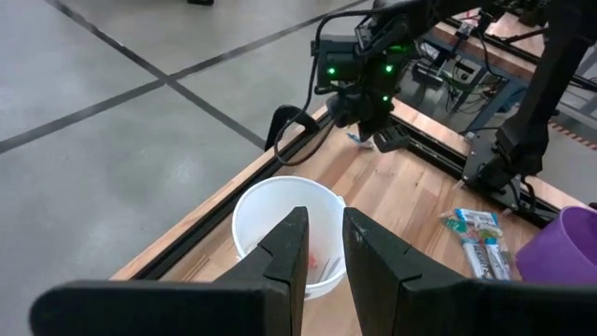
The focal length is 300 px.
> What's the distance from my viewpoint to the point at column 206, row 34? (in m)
The point at column 206, row 34 sits about 2.638 m away.
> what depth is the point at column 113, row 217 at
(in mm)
It's about 1326 mm away.
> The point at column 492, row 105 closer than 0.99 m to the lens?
No.
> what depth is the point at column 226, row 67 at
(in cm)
Depth: 236.1 cm.
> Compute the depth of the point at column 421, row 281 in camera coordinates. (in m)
Somewhere near 0.059 m.
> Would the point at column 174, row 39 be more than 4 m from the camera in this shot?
No.
